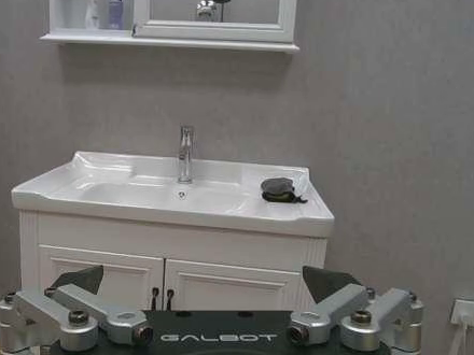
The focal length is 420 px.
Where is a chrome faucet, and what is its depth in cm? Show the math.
Pixel: (186, 130)
Endpoints: (184, 183), (186, 126)
Size in the image = sqrt((186 - 184)^2 + (183 - 126)^2) = 57 px
Actual size ≈ 18.2 cm
Distance from the camera = focal length * actual size / size in the image = 420 * 18.2 / 57 = 134.1 cm
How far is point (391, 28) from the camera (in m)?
1.210
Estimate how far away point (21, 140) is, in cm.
145.8
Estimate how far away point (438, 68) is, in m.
1.214
